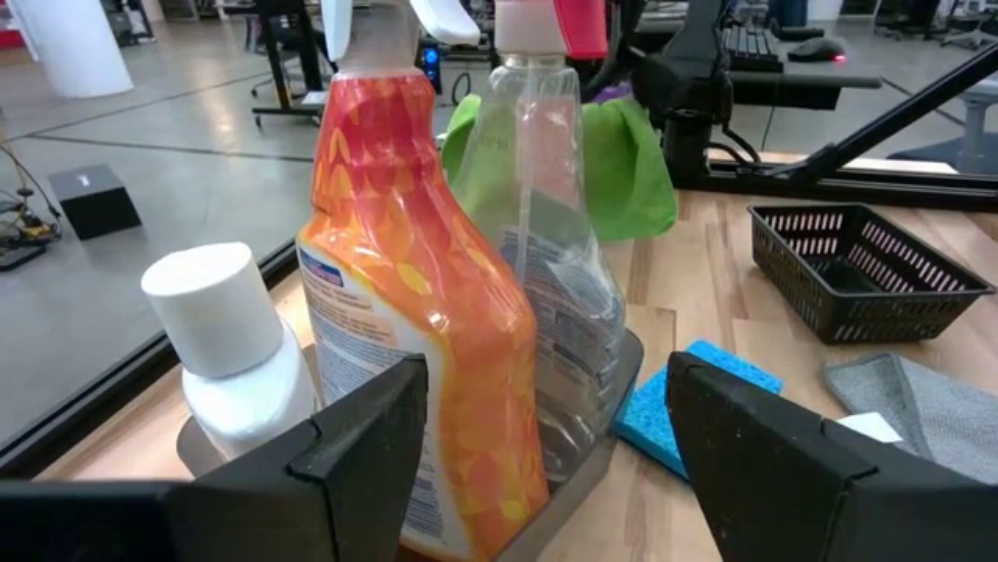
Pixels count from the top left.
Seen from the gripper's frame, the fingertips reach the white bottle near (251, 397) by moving 0.078 m left, 0.019 m down and 0.020 m forward.
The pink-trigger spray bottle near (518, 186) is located 0.123 m from the end effector's fingertips.
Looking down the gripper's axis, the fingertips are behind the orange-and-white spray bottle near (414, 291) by 0.075 m.
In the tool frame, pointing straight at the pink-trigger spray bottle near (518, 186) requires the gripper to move up.
